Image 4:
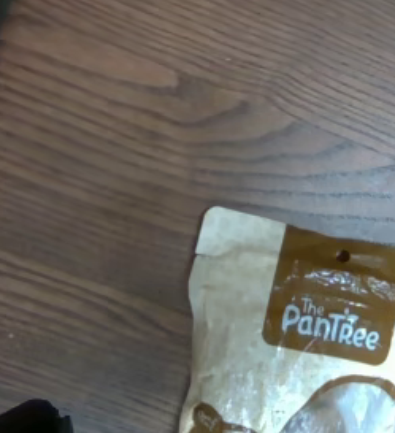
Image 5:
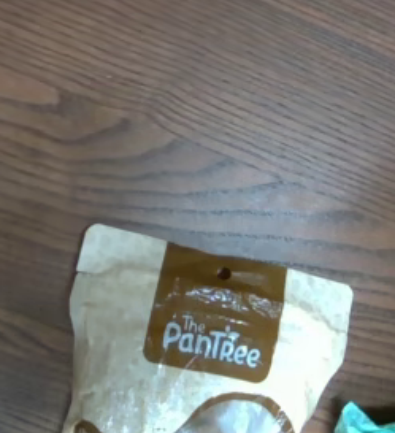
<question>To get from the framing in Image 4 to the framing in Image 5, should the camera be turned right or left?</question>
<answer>right</answer>
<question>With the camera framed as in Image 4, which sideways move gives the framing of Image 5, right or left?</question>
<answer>right</answer>
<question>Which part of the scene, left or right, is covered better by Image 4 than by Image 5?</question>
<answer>left</answer>
